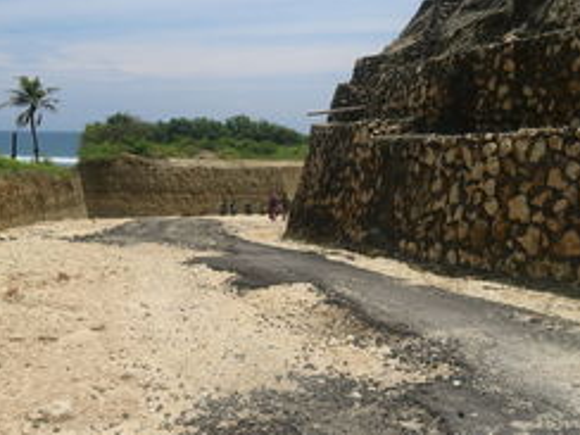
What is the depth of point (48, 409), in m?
5.285
